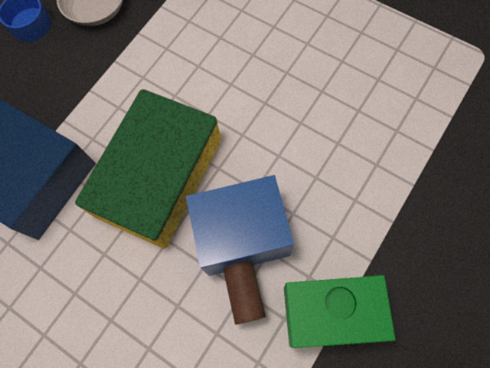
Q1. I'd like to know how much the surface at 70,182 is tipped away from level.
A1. 90 deg

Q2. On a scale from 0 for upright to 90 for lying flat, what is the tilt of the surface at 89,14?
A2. 90 deg

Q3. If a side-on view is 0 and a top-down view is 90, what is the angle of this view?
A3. 71 deg

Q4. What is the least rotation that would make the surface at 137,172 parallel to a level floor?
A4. 0 deg

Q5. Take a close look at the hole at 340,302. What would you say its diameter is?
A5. 21 mm

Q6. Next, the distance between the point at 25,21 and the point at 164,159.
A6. 228 mm

